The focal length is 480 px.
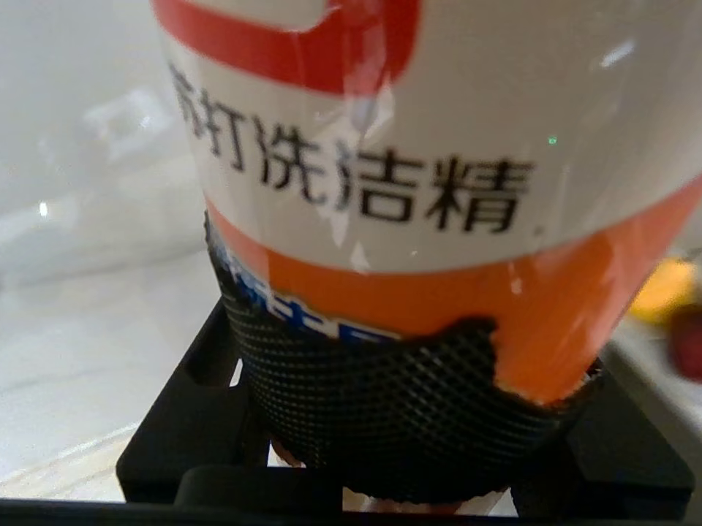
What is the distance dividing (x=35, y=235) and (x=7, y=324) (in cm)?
9.4

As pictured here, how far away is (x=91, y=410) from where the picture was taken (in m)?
0.49

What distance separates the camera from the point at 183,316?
454 millimetres

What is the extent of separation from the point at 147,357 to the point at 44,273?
0.14 meters

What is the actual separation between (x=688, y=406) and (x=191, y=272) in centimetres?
56.1

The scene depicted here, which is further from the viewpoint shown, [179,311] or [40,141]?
[179,311]

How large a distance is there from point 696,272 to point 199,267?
602 millimetres

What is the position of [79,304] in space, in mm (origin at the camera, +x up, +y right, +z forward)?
(-36, -240, 407)

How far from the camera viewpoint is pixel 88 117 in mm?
339

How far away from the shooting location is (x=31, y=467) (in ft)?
1.71

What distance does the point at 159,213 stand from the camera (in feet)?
1.27

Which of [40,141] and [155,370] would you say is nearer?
[40,141]

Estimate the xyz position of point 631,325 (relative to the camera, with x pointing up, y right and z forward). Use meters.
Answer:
(-0.080, 0.358, 0.610)

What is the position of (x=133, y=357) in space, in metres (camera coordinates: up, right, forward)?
(-0.095, -0.219, 0.467)

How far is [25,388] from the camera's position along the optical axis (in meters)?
0.44

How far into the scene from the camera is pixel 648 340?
59.6 centimetres

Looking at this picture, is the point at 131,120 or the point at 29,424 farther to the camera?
the point at 29,424

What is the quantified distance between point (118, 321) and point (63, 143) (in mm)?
171

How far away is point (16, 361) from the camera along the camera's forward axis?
42.0cm

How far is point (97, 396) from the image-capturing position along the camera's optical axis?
48.3 cm

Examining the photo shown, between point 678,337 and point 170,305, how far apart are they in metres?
0.57
